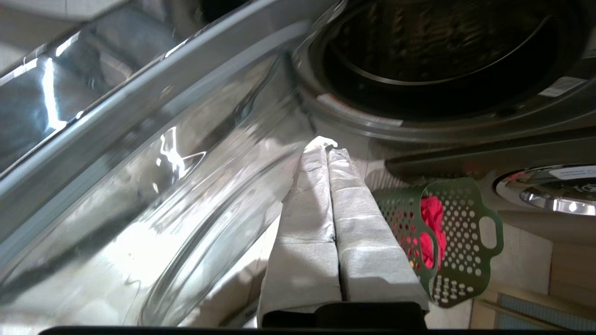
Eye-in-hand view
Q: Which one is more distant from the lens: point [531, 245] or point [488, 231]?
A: point [531, 245]
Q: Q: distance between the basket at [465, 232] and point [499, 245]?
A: 0.116 m
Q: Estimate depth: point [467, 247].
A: 1.031 m
